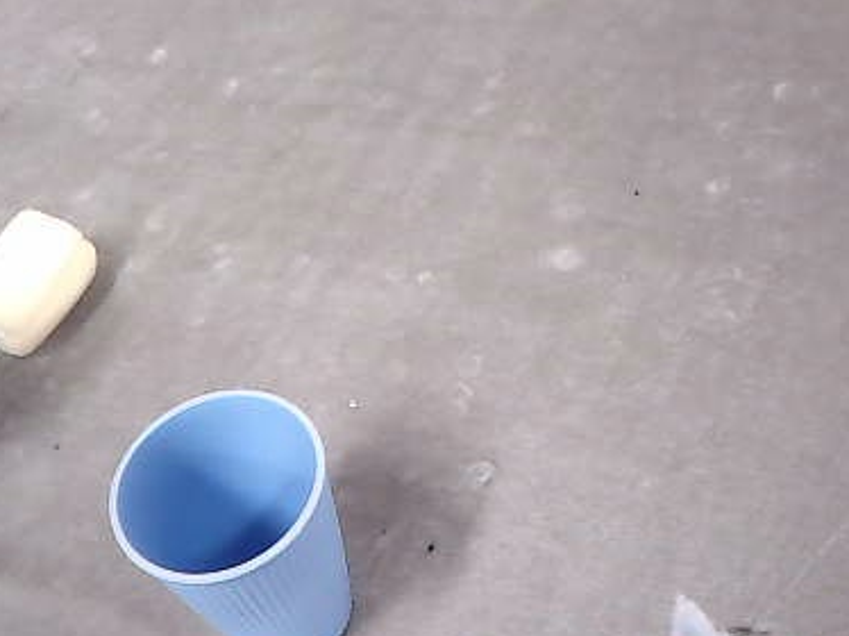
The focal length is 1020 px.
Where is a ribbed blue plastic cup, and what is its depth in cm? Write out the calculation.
Location: (225, 516)
Edges: (145, 430), (349, 591)
Size in the image = √((349 - 145)² + (591 - 430)²) = 260 px
Real size ≈ 10.6 cm
Distance = focal length · real size / size in the image = 1020 · 10.6 / 260 = 41.6 cm
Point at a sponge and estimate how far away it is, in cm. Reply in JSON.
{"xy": [32, 273], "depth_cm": 56.2}
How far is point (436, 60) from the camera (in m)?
0.658
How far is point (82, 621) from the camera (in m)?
0.478
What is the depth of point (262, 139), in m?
0.653
